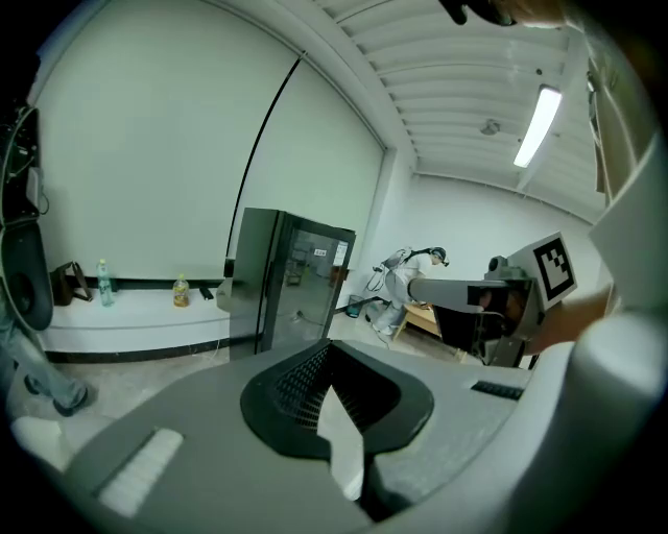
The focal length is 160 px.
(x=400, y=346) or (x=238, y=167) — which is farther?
(x=400, y=346)

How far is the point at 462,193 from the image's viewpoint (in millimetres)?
2196

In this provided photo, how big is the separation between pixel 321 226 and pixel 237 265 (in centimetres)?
44.2

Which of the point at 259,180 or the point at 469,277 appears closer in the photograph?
the point at 259,180

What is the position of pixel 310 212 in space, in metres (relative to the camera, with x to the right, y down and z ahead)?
(-0.210, -0.501, 1.499)

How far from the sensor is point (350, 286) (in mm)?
2264

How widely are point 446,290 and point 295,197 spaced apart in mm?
1411

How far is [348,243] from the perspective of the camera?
0.690 meters

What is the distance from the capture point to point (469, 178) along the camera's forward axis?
6.577 feet

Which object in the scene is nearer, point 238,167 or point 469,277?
point 238,167

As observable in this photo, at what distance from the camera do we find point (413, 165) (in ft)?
8.216

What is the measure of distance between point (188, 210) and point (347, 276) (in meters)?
2.070

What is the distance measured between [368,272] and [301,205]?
4.941 ft

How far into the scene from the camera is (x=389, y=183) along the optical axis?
2.075 meters

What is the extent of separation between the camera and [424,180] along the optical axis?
2.609m

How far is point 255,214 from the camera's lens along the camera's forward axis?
1.868ft

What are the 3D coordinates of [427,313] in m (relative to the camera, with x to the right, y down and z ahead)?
(1.182, 0.624, 1.733)
